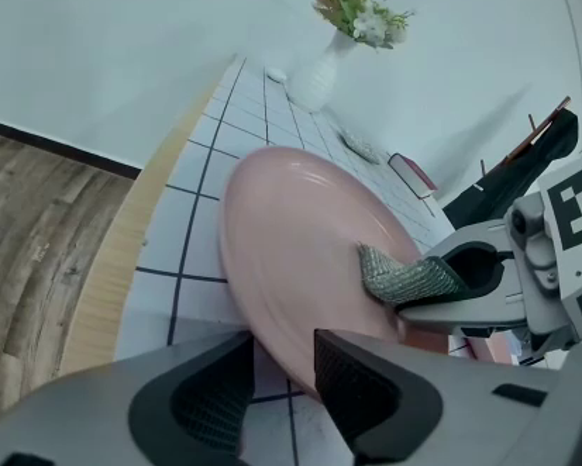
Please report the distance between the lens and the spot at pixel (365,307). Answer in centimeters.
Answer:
Around 17.5 centimeters.
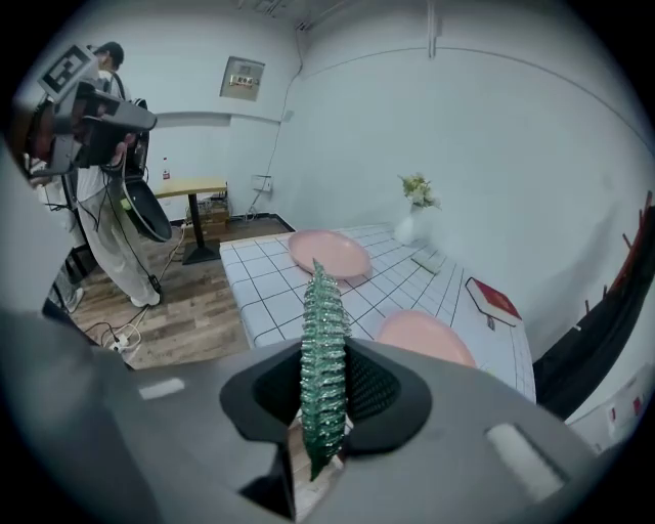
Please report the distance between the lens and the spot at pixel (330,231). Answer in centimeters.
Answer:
Around 53.1 centimeters.
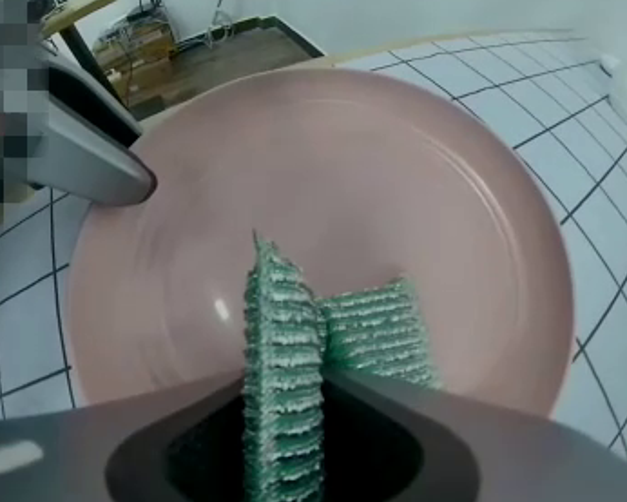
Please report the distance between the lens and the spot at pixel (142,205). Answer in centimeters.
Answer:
Around 13.3 centimeters.
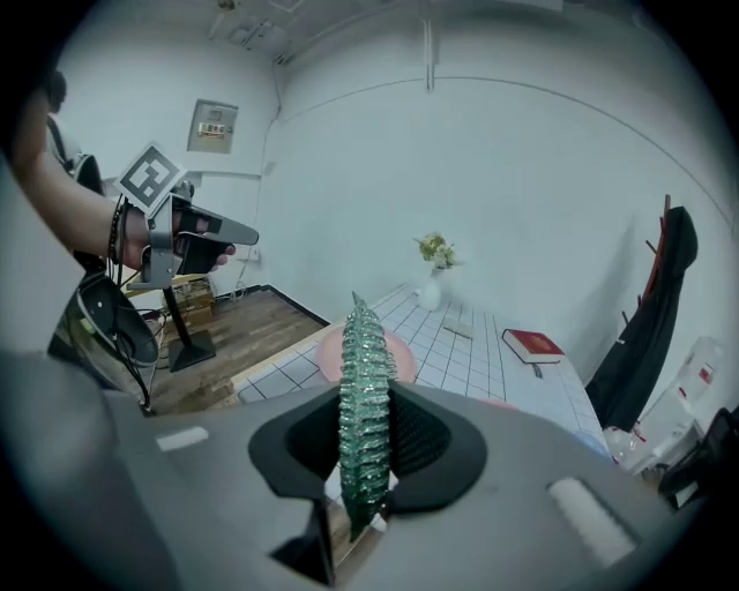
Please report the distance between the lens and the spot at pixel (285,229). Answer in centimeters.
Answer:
Around 163.1 centimeters.
